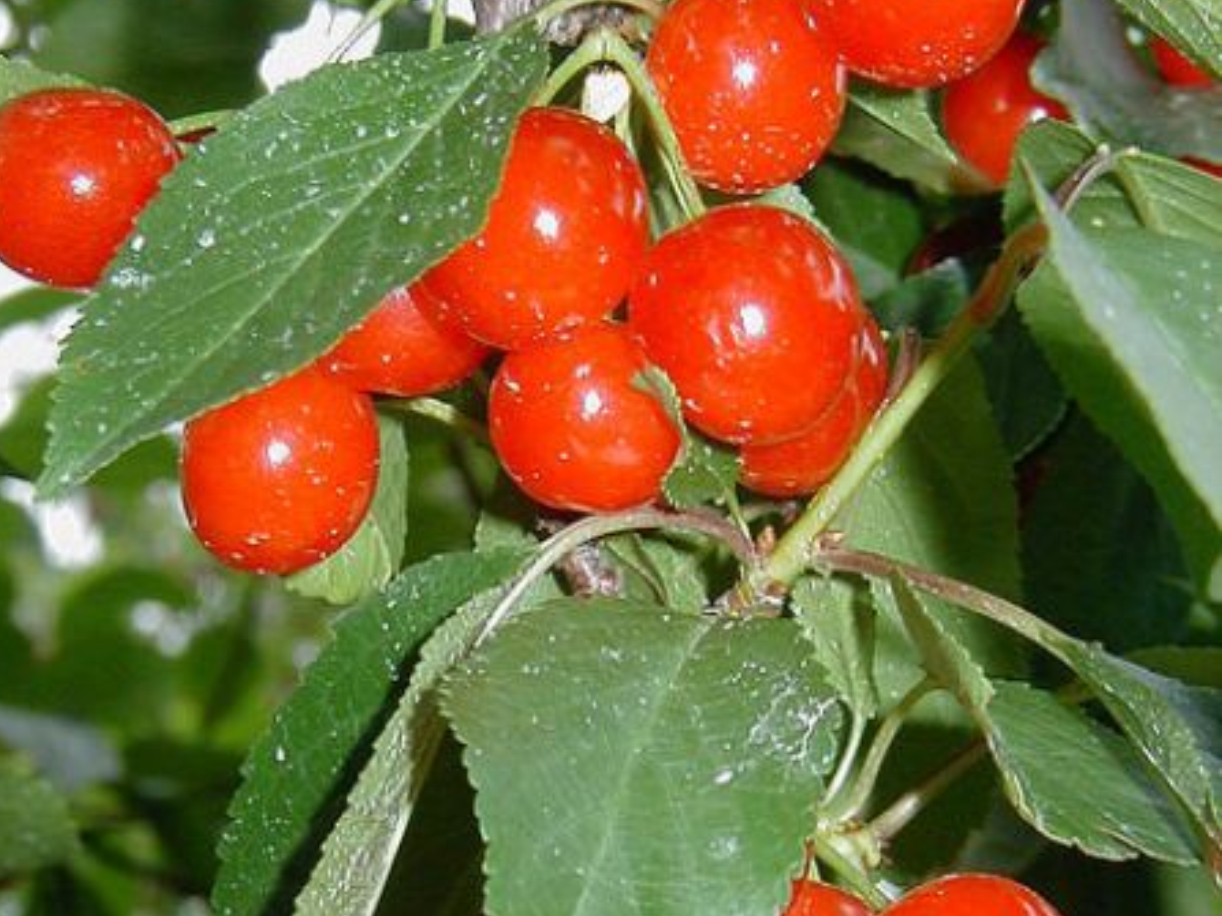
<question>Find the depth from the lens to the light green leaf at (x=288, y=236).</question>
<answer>269mm.</answer>
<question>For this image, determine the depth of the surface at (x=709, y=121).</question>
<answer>293mm.</answer>
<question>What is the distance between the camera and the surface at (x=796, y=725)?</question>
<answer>268mm.</answer>
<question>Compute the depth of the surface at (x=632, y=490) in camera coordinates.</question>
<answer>293mm.</answer>
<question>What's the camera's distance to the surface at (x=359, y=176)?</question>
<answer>276mm.</answer>
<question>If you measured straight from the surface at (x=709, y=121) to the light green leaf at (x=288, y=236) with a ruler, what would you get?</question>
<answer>44mm.</answer>
